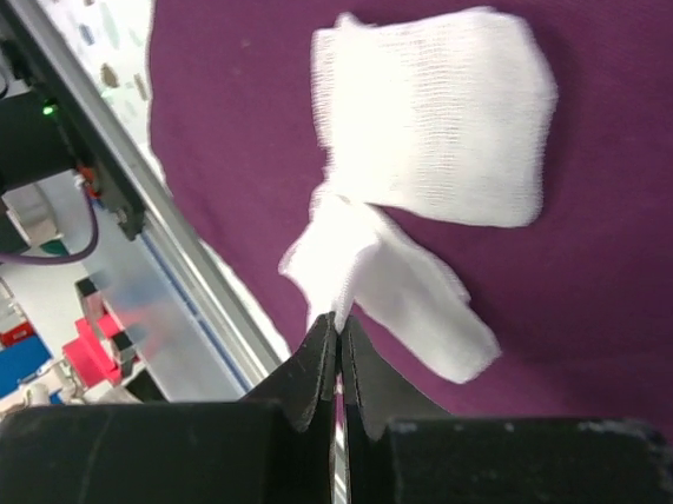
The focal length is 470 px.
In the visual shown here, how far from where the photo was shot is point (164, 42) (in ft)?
0.65

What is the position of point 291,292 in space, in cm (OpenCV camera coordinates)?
(-2.1, 1.9, 22.1)

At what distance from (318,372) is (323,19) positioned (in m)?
0.09

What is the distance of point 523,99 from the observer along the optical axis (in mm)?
91

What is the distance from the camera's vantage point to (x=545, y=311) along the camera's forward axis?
115 mm

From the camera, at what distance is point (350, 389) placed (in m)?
0.09

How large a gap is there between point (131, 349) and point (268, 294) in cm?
64.6

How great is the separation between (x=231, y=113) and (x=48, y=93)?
0.24 metres

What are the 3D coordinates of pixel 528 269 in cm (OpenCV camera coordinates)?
(4.8, 0.4, 11.4)

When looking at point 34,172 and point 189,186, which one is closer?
point 189,186

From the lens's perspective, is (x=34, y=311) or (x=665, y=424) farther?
(x=34, y=311)

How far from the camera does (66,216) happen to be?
2.132ft

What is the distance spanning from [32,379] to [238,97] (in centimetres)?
103.3

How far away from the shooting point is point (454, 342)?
0.14 meters

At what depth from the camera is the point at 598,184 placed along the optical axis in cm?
9.2

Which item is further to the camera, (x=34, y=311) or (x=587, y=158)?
(x=34, y=311)

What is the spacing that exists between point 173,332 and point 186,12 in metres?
0.37

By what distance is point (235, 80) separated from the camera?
6.88 inches

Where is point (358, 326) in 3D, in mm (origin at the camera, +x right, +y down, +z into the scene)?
(6, 21, 132)

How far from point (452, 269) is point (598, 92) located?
0.06m

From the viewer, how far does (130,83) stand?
26.1 cm

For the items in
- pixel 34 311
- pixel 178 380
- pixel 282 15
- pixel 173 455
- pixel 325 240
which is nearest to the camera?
pixel 173 455

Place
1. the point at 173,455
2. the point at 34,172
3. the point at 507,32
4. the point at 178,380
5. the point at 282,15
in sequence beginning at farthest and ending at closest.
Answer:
1. the point at 178,380
2. the point at 34,172
3. the point at 282,15
4. the point at 507,32
5. the point at 173,455
